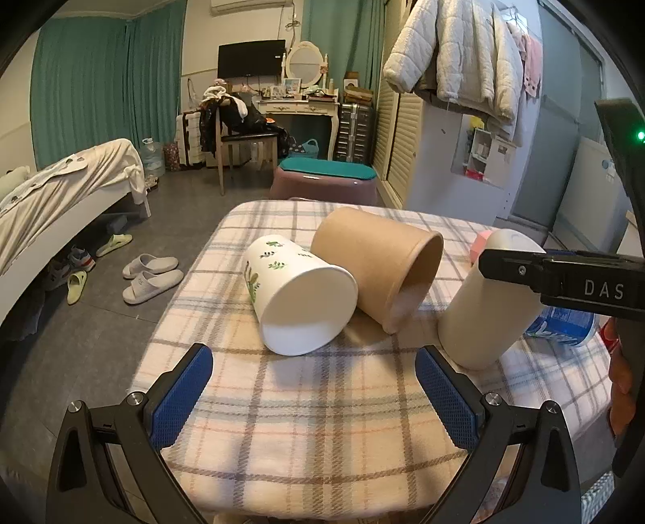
### In terms of depth, which comes first from the camera: pixel 417,203 or pixel 352,275? Reply in plain English.
It's pixel 352,275.

### In terms of depth, which comes first from the camera: pixel 320,448 or pixel 221,377? Reply in plain English.
It's pixel 320,448.

### In terms of depth, which comes first from the camera: pixel 281,111 or pixel 182,256? Reply in plain English.
It's pixel 182,256.

### Can you tell if pixel 264,426 is more than 6 cm away from the camera?
Yes

### Distance of pixel 320,448 relative to pixel 281,111? Reply in plain English.
They're about 237.8 cm apart.

